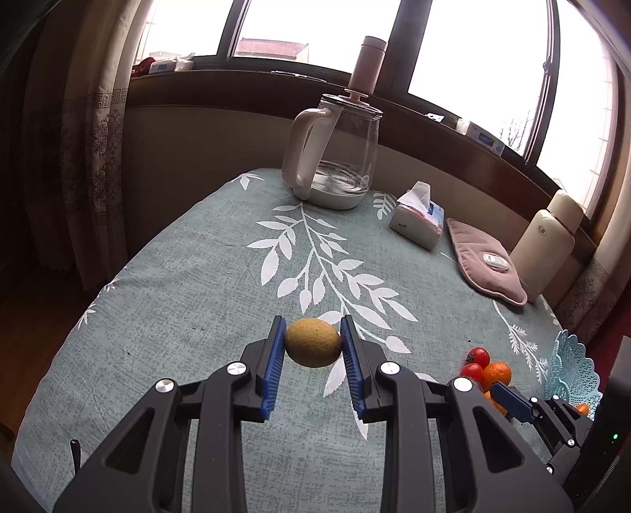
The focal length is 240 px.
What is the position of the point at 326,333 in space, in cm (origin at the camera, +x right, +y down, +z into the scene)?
(0.7, 3.5, 11.3)

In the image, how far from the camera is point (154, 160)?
0.61m

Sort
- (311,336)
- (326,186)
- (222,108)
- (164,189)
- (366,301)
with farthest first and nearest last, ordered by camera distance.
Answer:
(164,189) → (222,108) → (326,186) → (366,301) → (311,336)

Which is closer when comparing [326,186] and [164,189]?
[326,186]

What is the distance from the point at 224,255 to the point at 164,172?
60.7cm

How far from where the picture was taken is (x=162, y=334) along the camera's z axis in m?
0.16

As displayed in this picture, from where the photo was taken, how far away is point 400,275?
0.31 meters

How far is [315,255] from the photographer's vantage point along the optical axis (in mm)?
295

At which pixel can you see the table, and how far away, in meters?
(197, 276), 0.217 meters

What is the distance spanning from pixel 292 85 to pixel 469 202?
0.55 m

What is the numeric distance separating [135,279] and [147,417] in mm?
182

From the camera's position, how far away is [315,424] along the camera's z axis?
0.15 m

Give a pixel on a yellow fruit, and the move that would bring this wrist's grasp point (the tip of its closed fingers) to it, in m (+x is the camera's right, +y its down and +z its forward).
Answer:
[312,342], offset (0.000, 0.004, -0.020)

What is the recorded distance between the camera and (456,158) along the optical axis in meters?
0.50

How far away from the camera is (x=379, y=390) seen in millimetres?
73

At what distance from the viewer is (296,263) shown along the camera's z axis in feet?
0.90

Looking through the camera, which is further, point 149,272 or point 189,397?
point 149,272

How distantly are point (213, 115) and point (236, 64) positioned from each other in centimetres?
21.8

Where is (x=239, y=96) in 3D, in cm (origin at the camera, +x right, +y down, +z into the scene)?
(-19.1, -42.6, 50.6)
